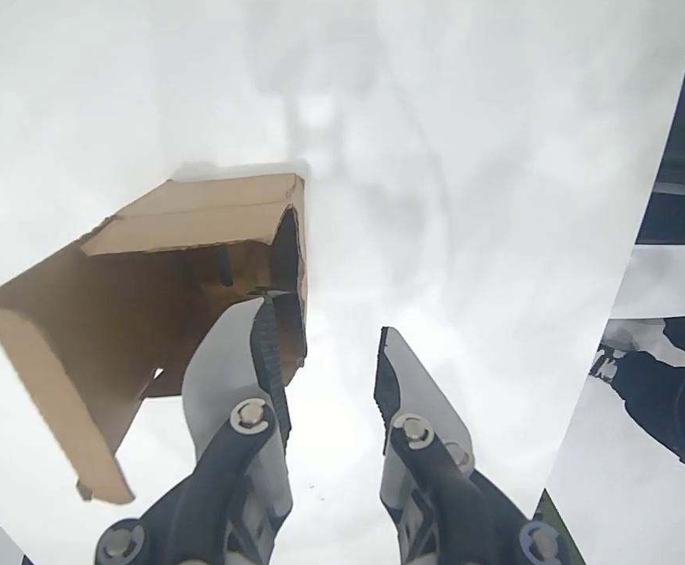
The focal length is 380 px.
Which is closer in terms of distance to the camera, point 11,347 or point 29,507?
point 11,347

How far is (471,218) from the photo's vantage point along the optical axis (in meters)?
0.260

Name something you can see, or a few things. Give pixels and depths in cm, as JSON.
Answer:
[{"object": "carton", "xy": [114, 296], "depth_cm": 14.0}]

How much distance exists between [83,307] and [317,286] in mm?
163

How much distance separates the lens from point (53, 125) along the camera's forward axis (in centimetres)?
21.5

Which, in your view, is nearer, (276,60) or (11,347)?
(11,347)

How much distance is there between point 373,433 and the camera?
1.073 feet

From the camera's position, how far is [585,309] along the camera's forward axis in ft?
0.976

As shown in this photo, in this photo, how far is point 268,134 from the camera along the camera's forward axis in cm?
22.9

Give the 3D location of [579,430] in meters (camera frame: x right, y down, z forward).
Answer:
(0.794, 0.485, 1.189)

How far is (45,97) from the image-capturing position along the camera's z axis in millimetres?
209

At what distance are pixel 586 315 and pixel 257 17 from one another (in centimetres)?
30.4

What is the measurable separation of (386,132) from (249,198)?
10.0 cm

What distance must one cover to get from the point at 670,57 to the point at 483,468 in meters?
0.355

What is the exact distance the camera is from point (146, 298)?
0.168 metres

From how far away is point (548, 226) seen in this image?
0.267 m

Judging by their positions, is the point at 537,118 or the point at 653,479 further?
the point at 653,479

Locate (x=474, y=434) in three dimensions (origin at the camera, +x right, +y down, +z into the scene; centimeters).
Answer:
(12.6, 14.3, 34.1)
